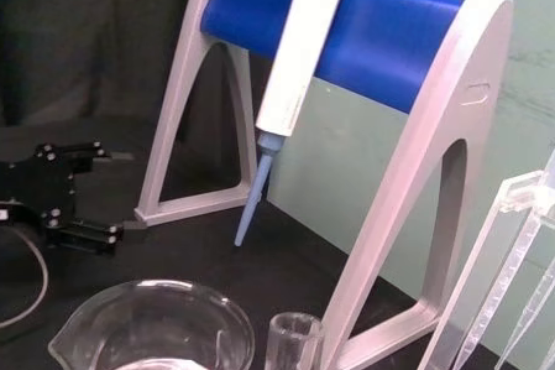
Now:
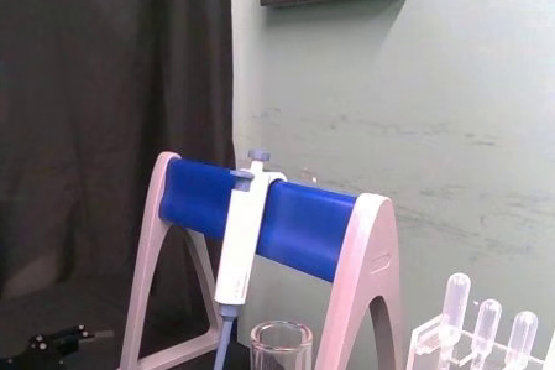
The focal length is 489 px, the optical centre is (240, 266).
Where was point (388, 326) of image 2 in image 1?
[461, 183]
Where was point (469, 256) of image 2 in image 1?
[548, 142]
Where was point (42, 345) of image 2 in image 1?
[50, 156]
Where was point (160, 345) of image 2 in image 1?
[184, 192]
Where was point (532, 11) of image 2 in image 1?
out of view
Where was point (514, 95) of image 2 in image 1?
out of view
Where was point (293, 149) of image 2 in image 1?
out of view
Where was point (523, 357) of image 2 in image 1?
out of view
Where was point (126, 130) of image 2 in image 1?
out of view
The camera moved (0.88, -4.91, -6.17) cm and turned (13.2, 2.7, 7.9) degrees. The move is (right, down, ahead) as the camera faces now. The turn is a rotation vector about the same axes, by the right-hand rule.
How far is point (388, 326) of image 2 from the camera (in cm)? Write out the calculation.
Match in image 1: (461, 183)
Lens distortion: small
Corrected for the turn = (461, 183) rotated by (-13.2, -2.7, -7.9) degrees = (425, 270)
Disparity in y = 270 − 326 = -56 px
Pixels from centre = 270 − 266 = 4 px
Depth = (focal length × move down − pixels from centre × move ahead) / disparity = (489 × (-4.91) − 4 × (-6.17)) / (-56) = (-2400.99 − (-24.68)) / (-56) = -2376.31 / (-56) = 42.4 cm
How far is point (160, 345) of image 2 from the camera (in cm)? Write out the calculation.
Match in image 1: (184, 192)
Lens distortion: small
Corrected for the turn = (184, 192) rotated by (-13.2, -2.7, -7.9) degrees = (159, 315)
Disparity in y = 315 − 345 = -30 px
Pixels from centre = 315 − 266 = 49 px
Depth = (focal length × move down − pixels from centre × move ahead) / disparity = (489 × (-4.91) − 49 × (-6.17)) / (-30) = (-2400.99 − (-302.33)) / (-30) = -2098.66 / (-30) = 70.0 cm
